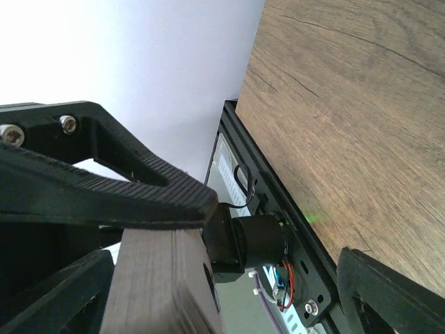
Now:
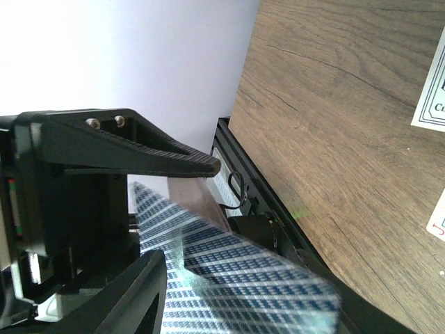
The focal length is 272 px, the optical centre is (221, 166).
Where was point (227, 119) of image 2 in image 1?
[235, 102]
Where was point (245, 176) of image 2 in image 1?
[253, 168]
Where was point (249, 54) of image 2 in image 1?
[262, 27]
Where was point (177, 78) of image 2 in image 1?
[178, 55]
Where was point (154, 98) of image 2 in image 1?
[153, 78]
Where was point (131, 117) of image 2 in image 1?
[88, 116]
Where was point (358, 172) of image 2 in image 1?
[396, 178]
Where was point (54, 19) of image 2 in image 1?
out of view
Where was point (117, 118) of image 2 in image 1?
[62, 120]
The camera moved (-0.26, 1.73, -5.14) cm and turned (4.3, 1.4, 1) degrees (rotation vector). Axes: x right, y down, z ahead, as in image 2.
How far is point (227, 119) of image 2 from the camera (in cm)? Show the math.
Match in image 1: (235, 102)
Lens distortion: small
With the camera's turn undone = (235, 102) rotated by (-4.3, -1.4, -1) degrees = (227, 123)
Disparity in y = 123 − 119 = 4 px, too small to triangulate
Estimated depth ≈ 60.9 cm
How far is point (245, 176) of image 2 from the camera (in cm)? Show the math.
Match in image 1: (253, 168)
Lens distortion: small
With the camera's turn undone = (253, 168) rotated by (-4.3, -1.4, -1) degrees = (247, 188)
Disparity in y = 188 − 176 = 12 px
Pixels from centre = 188 − 166 = 22 px
Depth = (focal length × move down − pixels from centre × move ahead) / disparity = (272 × 1.73 − 22 × (-5.14)) / 12 = (470.56 − (-113.08)) / 12 = 583.64 / 12 = 48.6 cm
